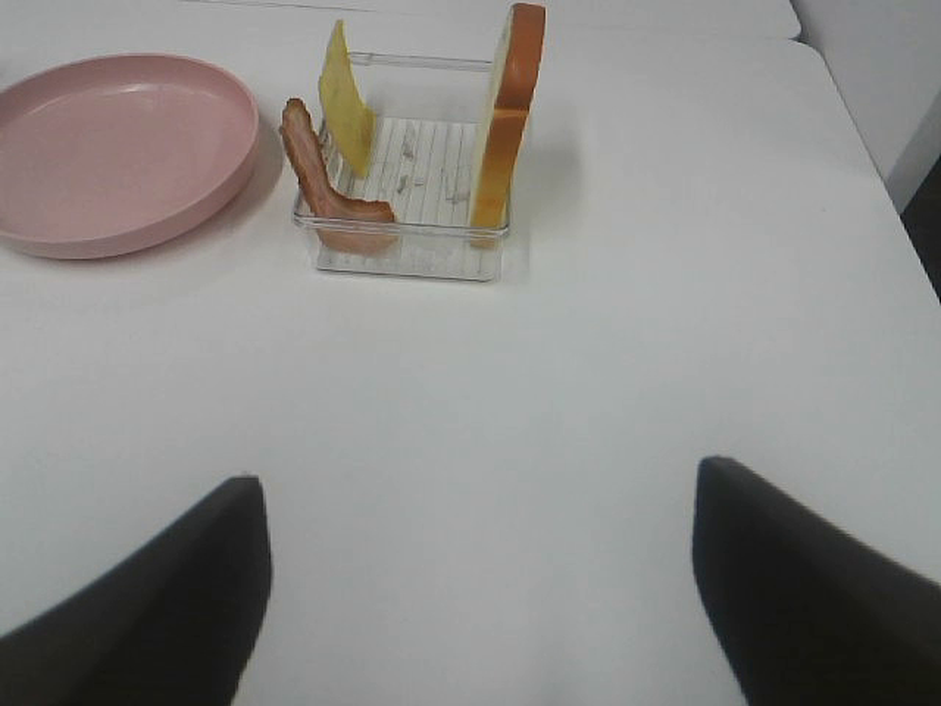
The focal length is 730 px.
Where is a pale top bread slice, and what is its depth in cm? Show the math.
Pixel: (515, 74)
Edges: (485, 110), (525, 119)
Apparent size = sqrt((525 - 485)**2 + (119 - 110)**2) = 41 px
Actual size ~ 2.4 cm
Depth = focal length * actual size / apparent size = 730 * 2.4 / 41 = 42.7 cm
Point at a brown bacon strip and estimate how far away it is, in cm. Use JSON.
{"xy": [302, 146], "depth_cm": 44.1}
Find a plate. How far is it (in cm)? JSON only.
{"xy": [125, 147], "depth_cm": 54.1}
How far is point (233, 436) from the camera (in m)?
0.40
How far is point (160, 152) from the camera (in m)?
0.54
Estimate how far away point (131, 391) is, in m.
0.41
